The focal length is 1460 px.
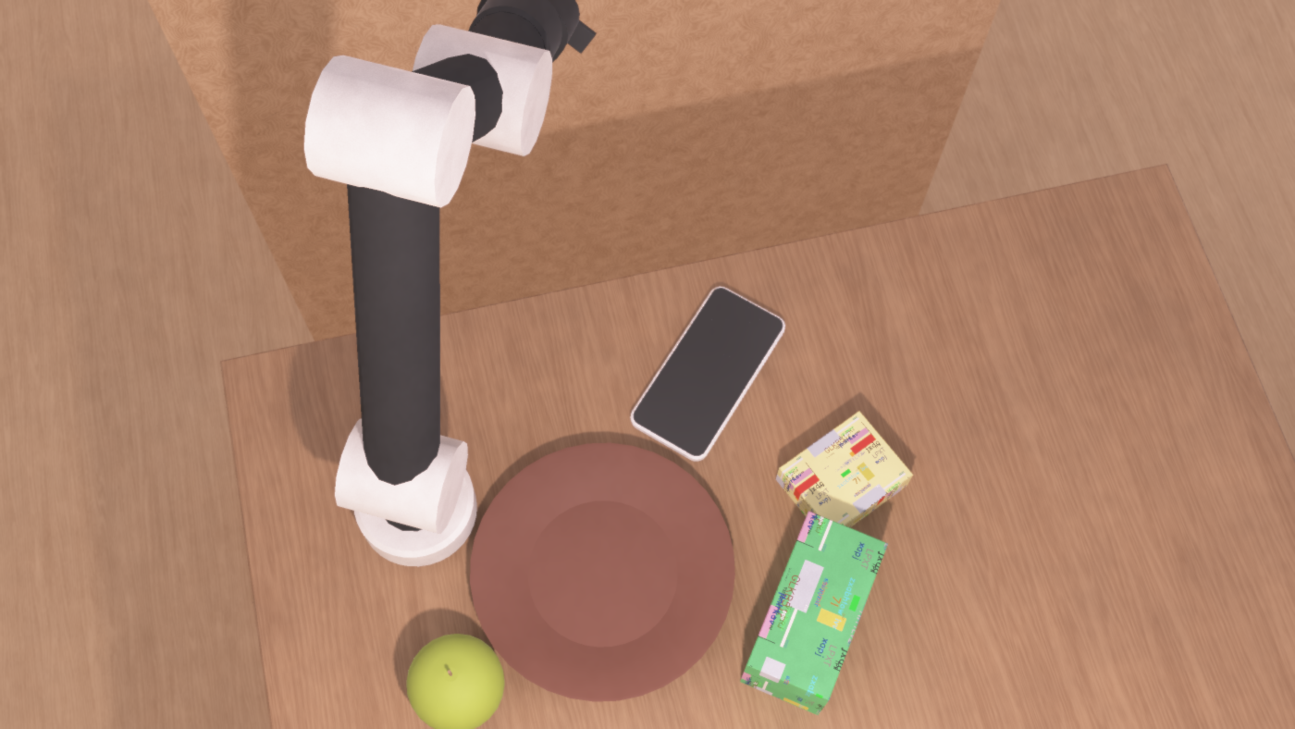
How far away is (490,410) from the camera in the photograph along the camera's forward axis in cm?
122.9

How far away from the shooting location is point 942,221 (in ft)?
4.278

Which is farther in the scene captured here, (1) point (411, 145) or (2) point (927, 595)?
(2) point (927, 595)

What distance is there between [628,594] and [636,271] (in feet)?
3.160

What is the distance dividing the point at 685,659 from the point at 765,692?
0.223 feet

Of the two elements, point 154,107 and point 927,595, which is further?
point 154,107

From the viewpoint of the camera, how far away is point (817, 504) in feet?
3.833

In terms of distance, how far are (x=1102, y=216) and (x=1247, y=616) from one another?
36.8cm

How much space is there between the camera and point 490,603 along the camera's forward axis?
115.0 cm

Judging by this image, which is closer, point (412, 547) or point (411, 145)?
point (411, 145)

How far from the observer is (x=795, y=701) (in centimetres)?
112.4

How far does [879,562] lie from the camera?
111.2 cm

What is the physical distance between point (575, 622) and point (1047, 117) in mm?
1453

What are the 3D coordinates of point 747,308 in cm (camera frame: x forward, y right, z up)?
(125.9, 8.6, 4.8)

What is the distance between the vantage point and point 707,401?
1.225 metres

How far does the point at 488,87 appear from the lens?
0.941 meters

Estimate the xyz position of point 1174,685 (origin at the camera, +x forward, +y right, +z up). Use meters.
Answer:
(1.147, 0.413, -0.252)

